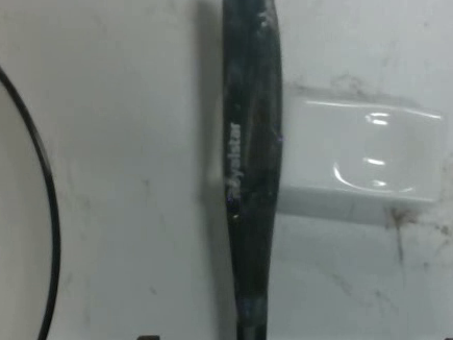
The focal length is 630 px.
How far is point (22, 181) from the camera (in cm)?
22.0
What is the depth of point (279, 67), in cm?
21.1
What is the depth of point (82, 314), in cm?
22.2
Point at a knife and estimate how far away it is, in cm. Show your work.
Location: (252, 199)
Opposite edges: (227, 221), (274, 220)
Apparent size = sqrt((274 - 227)^2 + (221 - 220)^2) = 47 px
Physical size: about 1.6 cm
Depth = focal length * physical size / apparent size = 630 * 1.6 / 47 = 21.4 cm
